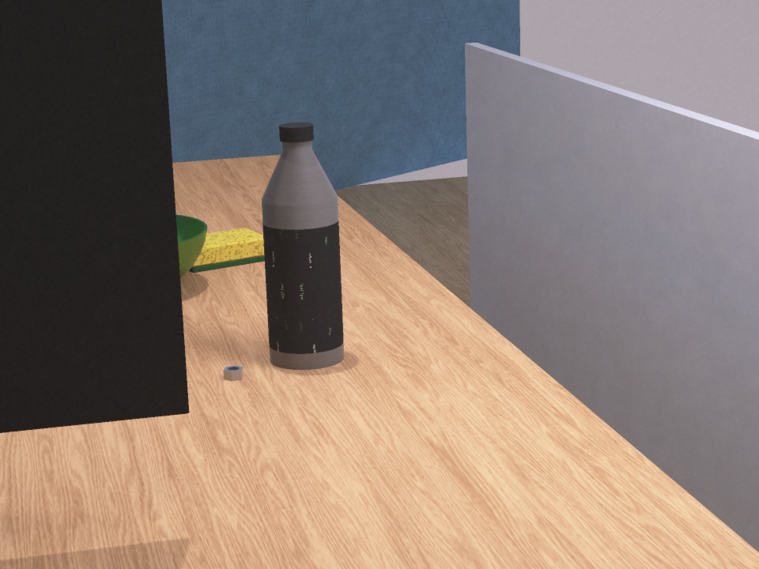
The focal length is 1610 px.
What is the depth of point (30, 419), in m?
1.066
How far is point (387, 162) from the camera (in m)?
6.404
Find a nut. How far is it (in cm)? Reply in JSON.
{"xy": [233, 373], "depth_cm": 141.1}
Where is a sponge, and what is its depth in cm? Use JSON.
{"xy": [230, 250], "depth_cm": 181.3}
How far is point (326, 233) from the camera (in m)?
1.414
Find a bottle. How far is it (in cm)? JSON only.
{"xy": [302, 258], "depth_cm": 141.0}
